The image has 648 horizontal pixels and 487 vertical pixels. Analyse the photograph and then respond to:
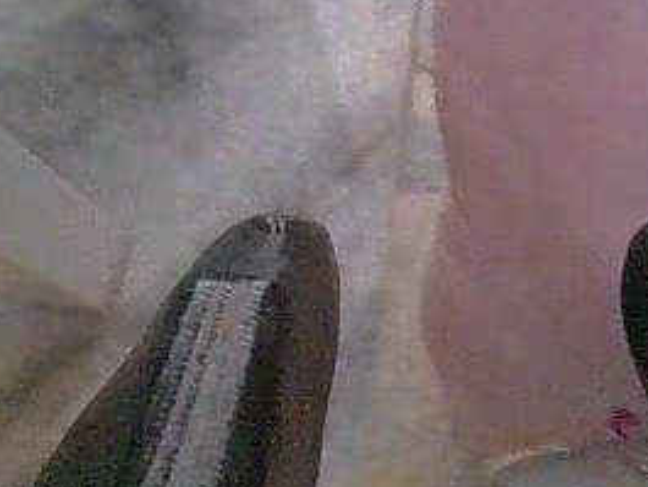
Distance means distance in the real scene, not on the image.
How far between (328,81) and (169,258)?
15.1cm

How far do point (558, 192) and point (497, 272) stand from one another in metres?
0.054

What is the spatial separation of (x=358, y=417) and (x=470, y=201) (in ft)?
0.861

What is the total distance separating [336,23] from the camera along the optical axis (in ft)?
2.146

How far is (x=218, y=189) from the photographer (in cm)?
62.9

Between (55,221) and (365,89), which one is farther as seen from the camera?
(365,89)

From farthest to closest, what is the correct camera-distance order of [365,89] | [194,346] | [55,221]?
[365,89], [55,221], [194,346]

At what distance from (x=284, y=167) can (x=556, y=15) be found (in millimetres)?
365

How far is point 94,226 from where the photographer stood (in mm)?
579

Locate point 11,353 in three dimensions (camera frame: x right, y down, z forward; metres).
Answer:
(-0.190, 0.067, 0.631)

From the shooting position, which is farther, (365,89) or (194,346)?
(365,89)

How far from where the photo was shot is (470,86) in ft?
1.009

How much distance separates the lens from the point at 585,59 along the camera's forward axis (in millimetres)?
276

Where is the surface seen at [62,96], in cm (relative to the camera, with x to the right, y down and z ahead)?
(-17.1, -9.7, 66.6)

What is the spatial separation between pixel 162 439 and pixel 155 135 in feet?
1.951

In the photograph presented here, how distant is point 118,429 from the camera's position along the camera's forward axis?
2.65 inches

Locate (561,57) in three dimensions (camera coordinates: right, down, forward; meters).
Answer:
(0.069, -0.054, 0.279)

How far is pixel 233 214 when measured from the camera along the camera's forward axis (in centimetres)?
62.2

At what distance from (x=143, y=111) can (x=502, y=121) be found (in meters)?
0.392

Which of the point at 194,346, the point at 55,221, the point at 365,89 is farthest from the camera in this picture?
the point at 365,89

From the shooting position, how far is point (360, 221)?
24.04 inches

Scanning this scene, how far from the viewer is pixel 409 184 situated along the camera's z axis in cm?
61.4
